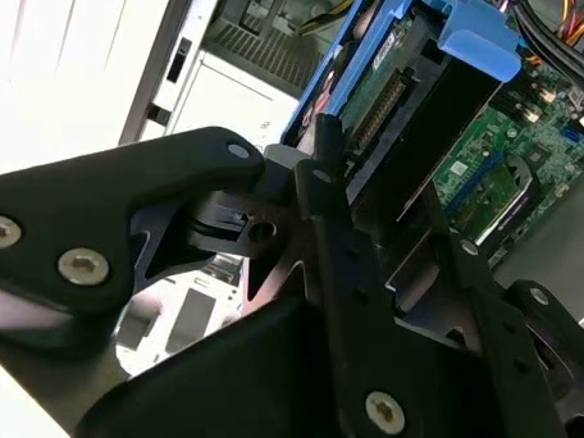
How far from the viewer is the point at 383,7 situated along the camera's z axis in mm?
147

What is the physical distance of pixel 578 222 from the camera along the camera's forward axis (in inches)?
16.80

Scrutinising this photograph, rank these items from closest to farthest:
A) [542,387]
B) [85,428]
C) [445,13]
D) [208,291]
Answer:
[85,428]
[542,387]
[445,13]
[208,291]

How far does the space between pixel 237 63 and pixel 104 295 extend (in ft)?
0.79

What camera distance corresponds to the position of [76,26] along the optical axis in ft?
1.46

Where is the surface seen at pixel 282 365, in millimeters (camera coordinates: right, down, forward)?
(-1, 21, 74)

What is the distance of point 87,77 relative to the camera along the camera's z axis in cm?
46.9

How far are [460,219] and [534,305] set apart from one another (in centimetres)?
35.1

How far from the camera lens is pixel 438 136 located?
129mm

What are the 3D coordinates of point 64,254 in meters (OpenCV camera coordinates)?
(-0.031, 0.005, 0.072)

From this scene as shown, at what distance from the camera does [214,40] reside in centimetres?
29.8

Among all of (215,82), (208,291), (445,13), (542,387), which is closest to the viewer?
(542,387)

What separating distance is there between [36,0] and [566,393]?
0.49 meters

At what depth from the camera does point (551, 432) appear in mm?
74

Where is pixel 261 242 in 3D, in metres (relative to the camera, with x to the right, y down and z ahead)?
(-0.006, 0.005, 0.114)

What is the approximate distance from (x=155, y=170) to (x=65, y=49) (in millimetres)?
427

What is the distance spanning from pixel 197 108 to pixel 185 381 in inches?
9.99

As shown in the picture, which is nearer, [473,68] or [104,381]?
[104,381]

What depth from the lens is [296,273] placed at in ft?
0.32

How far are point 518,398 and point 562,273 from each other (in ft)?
1.29

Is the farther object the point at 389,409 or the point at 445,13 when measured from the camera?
the point at 445,13

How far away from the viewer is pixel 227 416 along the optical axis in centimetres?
6.4

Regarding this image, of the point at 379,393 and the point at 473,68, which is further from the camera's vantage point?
the point at 473,68
